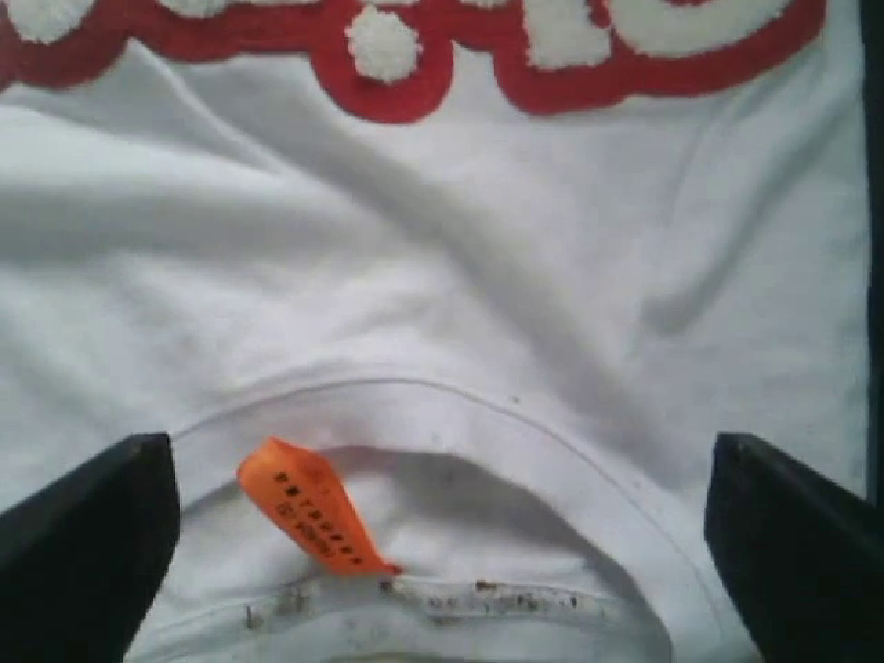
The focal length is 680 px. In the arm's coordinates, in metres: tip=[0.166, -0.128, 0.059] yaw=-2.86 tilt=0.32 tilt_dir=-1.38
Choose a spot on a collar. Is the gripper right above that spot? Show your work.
Collar: pixel (416, 401)
Where the gripper would land: (437, 411)
Error right in the image ~ -0.006 m
Error up in the image ~ 0.002 m
Image right, in the arm's axes = (cos(yaw), sin(yaw)) = (cos(-2.86), sin(-2.86)) = (-0.961, -0.278)
Image up, in the arm's axes = (-sin(yaw), cos(yaw)) = (0.278, -0.961)
Move = error right * image right + error up * image up = -0.006 * (-0.961, -0.278) + 0.002 * (0.278, -0.961) = (0.006, 0.000) m
Target = tip + move = (0.166, -0.128) + (0.006, 0.000) = (0.172, -0.128) m
Length of the move = sqrt(0.006**2 + 0.000**2) = 0.006 m
Lined up (within 0.02 m)? 0.006 < 0.02, so yes
